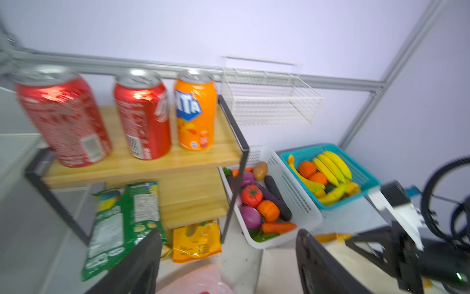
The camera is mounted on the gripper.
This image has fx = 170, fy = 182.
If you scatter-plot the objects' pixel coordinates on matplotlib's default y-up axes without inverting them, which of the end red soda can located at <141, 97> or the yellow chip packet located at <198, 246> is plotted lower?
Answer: the end red soda can
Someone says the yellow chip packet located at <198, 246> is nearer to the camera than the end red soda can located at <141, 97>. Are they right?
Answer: no
